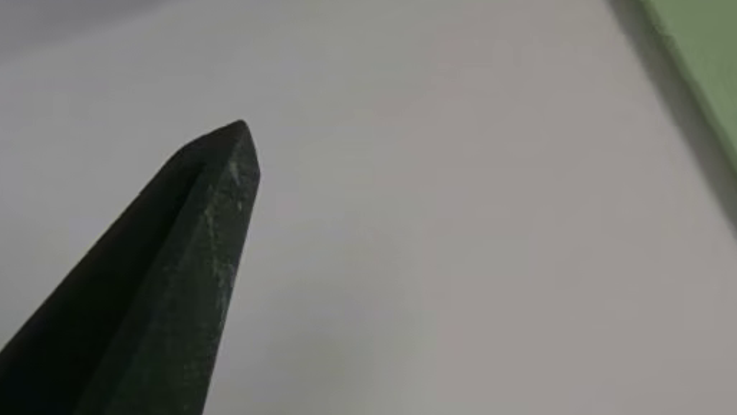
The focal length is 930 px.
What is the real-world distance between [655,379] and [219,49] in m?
0.178

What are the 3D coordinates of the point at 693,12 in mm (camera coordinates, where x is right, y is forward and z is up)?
(111, 304, 67)

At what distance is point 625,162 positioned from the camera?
29.4 centimetres

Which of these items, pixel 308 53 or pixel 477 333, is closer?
pixel 477 333

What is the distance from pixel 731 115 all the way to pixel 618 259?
63 mm

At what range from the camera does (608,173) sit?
11.56 inches

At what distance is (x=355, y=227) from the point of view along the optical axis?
29.8 cm

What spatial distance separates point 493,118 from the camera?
11.93 inches

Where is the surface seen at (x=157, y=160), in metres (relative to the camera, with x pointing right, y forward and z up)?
(-0.066, 0.312, 0.015)

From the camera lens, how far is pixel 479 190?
11.67 inches

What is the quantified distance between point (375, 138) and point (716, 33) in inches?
4.76

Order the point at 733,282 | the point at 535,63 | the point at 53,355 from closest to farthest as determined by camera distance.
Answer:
the point at 53,355
the point at 733,282
the point at 535,63

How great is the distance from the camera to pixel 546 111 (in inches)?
11.88

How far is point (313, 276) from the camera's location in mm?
294

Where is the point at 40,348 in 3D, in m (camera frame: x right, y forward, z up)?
(-0.029, 0.089, -0.013)

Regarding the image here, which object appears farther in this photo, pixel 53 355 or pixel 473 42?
pixel 473 42

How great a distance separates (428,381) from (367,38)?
0.116 meters

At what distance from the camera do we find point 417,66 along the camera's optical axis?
1.022 feet

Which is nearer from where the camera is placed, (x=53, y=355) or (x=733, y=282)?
(x=53, y=355)

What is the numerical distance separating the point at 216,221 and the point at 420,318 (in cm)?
17.9

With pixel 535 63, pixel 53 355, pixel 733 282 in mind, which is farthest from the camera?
pixel 535 63

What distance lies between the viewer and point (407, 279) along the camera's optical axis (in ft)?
0.955

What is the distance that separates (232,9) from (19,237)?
99 millimetres
